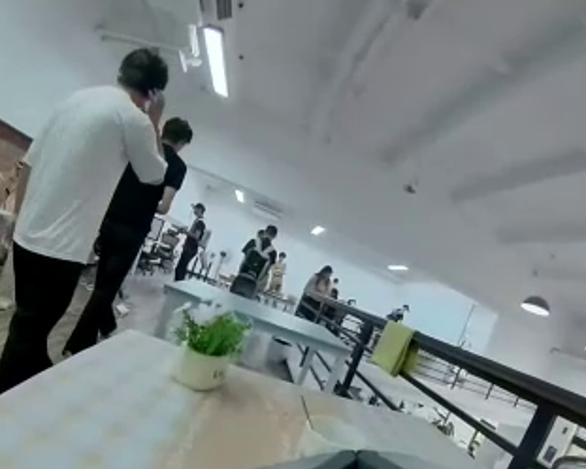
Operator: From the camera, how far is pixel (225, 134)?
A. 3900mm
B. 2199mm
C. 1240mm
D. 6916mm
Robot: A
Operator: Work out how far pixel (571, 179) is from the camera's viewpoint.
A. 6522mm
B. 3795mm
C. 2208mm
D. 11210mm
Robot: C
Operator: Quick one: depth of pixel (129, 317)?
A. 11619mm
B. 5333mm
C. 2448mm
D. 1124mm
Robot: C
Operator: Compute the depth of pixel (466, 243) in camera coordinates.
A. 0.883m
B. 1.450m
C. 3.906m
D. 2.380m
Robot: C
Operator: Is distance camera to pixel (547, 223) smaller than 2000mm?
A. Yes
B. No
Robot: B
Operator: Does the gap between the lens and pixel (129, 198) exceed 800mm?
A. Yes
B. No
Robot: A
